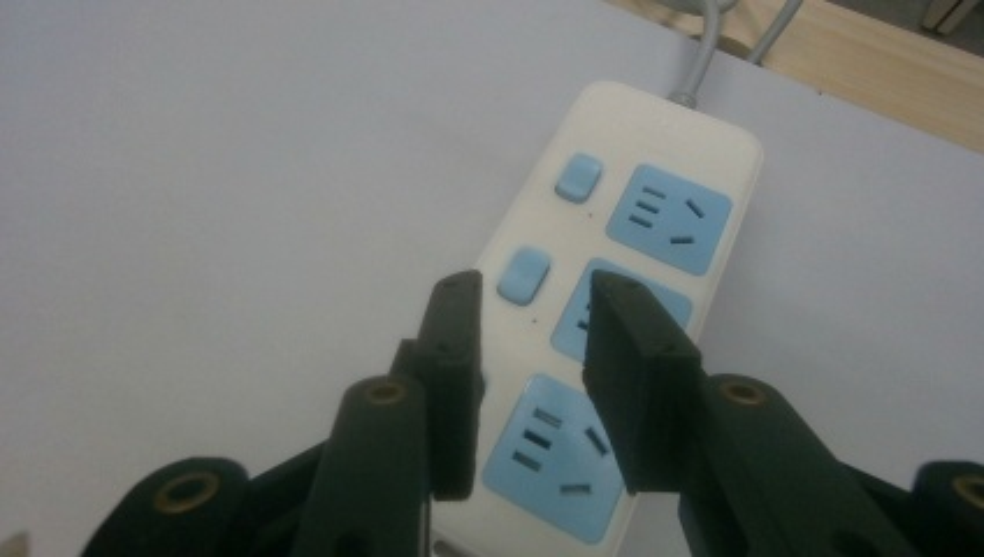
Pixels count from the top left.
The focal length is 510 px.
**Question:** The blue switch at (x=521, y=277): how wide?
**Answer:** 1.2cm

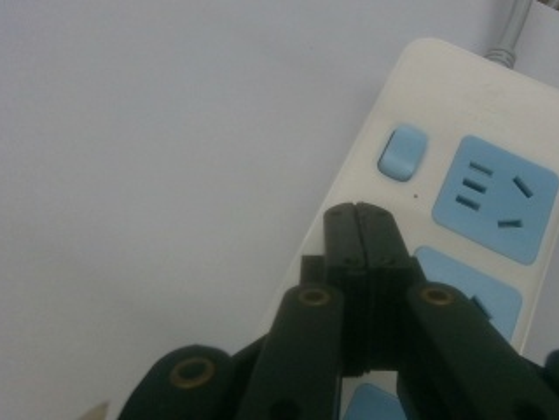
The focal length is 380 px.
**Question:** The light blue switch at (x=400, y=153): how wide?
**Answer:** 1.3cm

